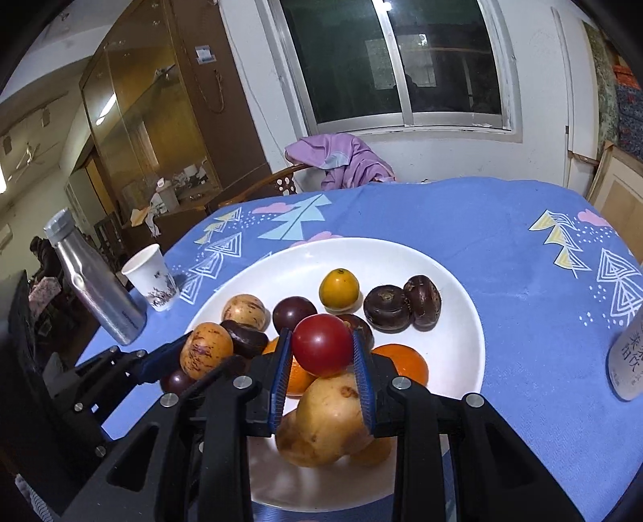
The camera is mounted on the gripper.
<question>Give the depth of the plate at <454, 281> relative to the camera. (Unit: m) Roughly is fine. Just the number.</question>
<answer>0.19</answer>
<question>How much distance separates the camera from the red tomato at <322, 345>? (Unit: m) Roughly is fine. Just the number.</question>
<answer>0.11</answer>
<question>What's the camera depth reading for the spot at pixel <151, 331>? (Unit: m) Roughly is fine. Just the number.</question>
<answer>0.29</answer>
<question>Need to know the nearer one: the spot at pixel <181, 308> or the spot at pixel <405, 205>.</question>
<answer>spot at pixel <181, 308></answer>
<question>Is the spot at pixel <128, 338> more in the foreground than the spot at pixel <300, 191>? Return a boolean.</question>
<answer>True</answer>
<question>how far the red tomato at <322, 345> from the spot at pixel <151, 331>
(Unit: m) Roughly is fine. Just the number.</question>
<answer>0.31</answer>
